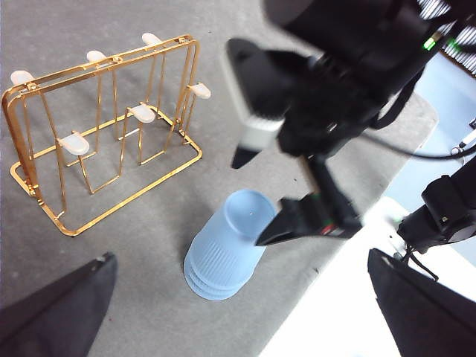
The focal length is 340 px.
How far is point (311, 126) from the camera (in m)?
0.244
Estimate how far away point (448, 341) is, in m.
0.080
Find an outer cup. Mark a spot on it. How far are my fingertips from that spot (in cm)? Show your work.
Where the fingertips would meet: pixel (246, 259), depth ≈ 12.3 cm
Outer cup: pixel (224, 256), depth ≈ 34.9 cm
Ahead = object depth - fingertip depth = 34.9 - 12.3 = 22.6 cm
Right of the fingertips ≈ -2.1 cm
Down from the fingertips ≈ 5.1 cm
Total distance = √(ahead² + right² + down²) = √(22.6² + (-2.1)² + 5.1²) = 23.3 cm
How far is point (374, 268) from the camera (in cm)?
11.6
